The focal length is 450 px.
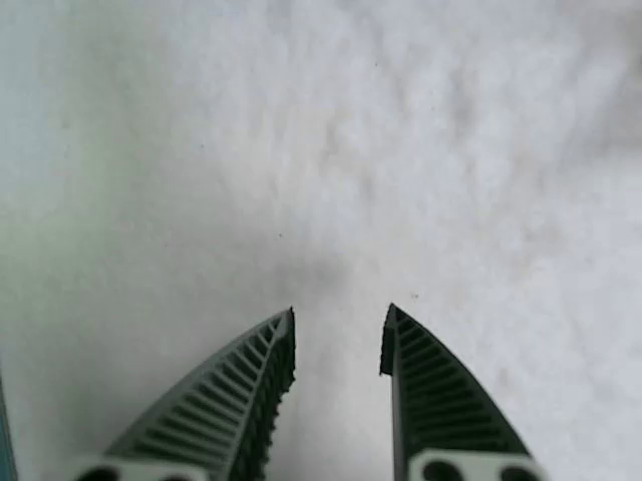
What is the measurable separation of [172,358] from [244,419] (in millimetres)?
88

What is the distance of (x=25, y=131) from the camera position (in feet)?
0.565

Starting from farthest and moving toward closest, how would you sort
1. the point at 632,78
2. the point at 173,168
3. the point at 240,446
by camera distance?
the point at 173,168 → the point at 632,78 → the point at 240,446

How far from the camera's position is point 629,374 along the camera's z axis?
136 millimetres

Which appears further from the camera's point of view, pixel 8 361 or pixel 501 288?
pixel 8 361

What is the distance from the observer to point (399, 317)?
0.394 ft

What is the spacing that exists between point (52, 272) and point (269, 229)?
0.287 feet

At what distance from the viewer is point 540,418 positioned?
14.2cm

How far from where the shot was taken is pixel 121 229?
0.166 m

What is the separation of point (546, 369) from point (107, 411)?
0.155 meters

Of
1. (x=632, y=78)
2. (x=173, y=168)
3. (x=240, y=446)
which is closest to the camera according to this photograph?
(x=240, y=446)

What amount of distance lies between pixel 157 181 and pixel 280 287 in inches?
2.29

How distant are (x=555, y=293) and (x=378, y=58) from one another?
0.301ft

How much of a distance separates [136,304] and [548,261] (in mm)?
141

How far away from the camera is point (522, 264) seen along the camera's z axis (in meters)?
0.140

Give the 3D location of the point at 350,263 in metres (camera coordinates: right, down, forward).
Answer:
(0.010, 0.007, 0.151)

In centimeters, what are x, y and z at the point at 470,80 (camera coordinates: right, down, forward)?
(4.6, -5.0, 14.1)

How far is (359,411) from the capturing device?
153 mm

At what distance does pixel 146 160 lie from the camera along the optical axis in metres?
0.163

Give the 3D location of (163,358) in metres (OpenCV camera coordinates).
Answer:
(-0.058, 0.043, 0.166)

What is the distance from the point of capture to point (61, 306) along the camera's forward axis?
0.569 ft

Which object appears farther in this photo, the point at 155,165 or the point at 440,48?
the point at 155,165

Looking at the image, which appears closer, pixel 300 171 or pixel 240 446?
pixel 240 446
